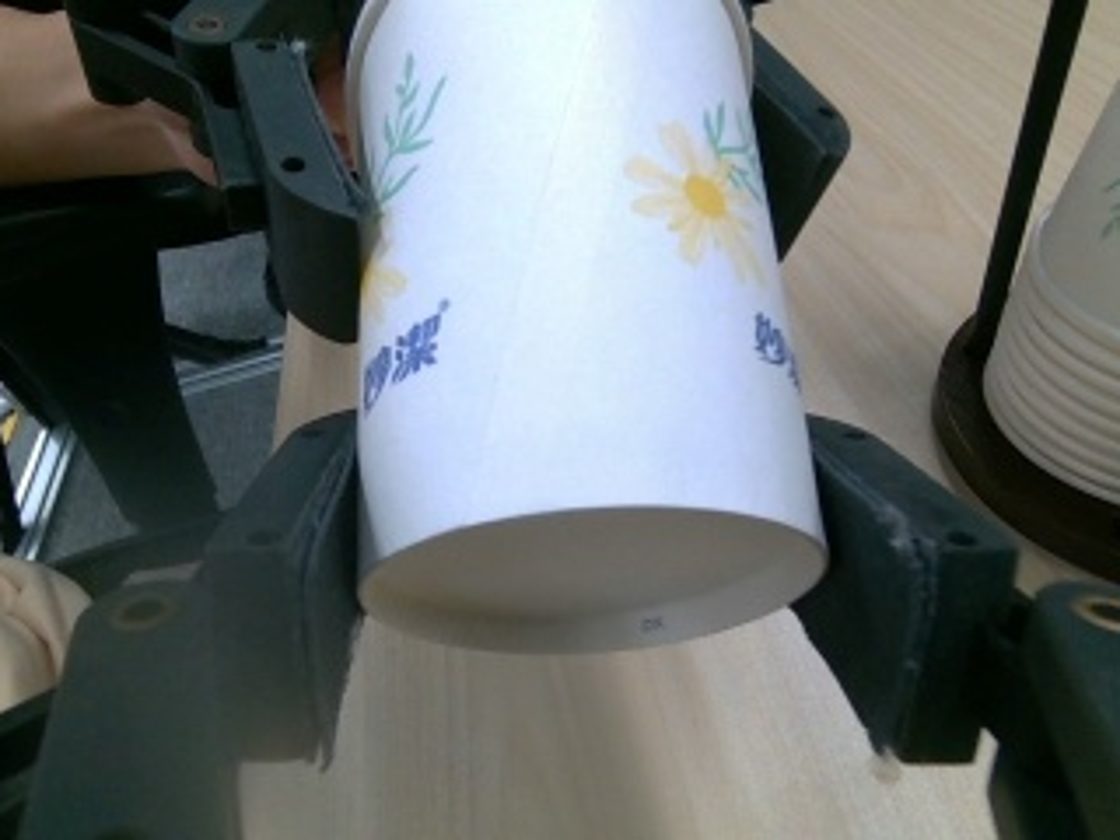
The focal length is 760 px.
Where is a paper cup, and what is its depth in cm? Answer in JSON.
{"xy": [593, 519], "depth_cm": 6.2}
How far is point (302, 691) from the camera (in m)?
0.067
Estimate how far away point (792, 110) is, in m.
0.120
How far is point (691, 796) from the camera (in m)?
0.167
